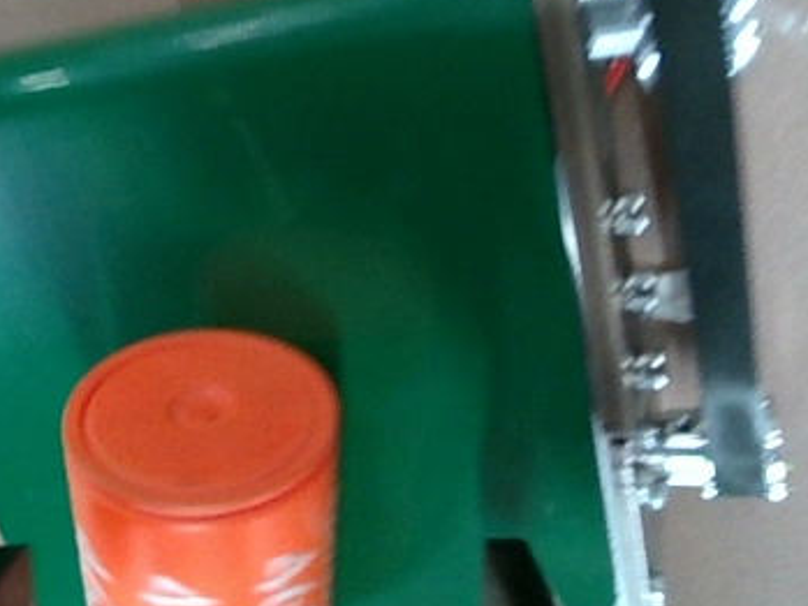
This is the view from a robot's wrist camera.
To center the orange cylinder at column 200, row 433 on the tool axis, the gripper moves 0.8 cm to the left and 3.2 cm up.
